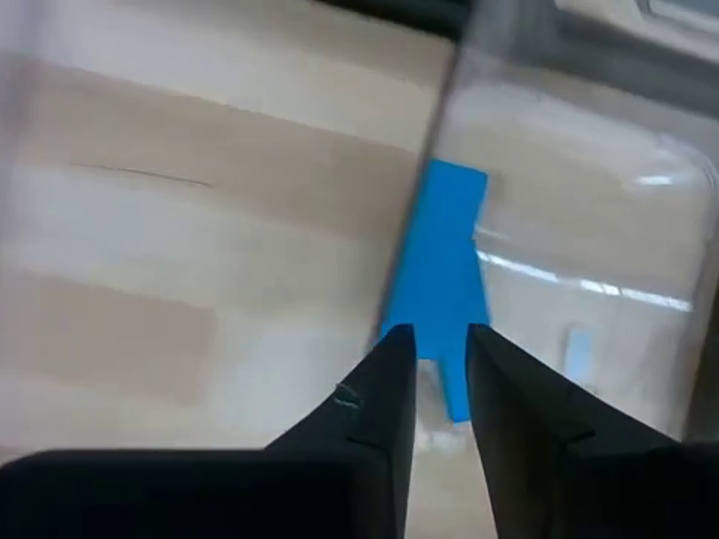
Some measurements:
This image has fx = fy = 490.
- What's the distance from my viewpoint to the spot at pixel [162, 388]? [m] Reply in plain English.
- The range from the camera to the spot at pixel [162, 388] is 0.220 m.
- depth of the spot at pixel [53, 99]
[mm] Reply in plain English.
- The estimated depth of the spot at pixel [53, 99] from the camera is 214 mm.
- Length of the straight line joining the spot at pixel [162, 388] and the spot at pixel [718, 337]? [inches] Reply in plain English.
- The distance of the spot at pixel [162, 388] from the spot at pixel [718, 337] is about 10.1 in.
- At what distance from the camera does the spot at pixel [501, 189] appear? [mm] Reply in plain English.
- The range from the camera to the spot at pixel [501, 189] is 217 mm.
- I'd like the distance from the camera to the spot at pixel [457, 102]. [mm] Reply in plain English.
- The depth of the spot at pixel [457, 102] is 215 mm.
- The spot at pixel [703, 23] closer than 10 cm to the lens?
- No
